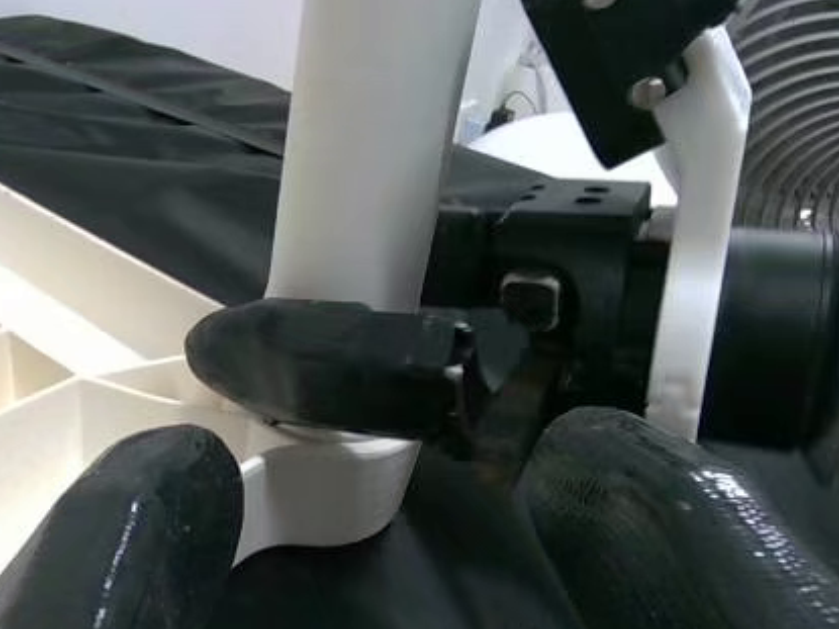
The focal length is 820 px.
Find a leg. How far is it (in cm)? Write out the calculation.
Position in the image: (381, 116)
Edge pixels: (294, 93), (455, 113)
Size in the image = √((455 − 294)² + (113 − 93)²) = 162 px
Real size ≈ 3.2 cm
Distance = focal length × real size / size in the image = 820 × 3.2 / 162 = 16.2 cm
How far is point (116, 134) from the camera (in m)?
0.440
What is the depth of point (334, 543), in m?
0.195
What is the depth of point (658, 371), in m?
0.143
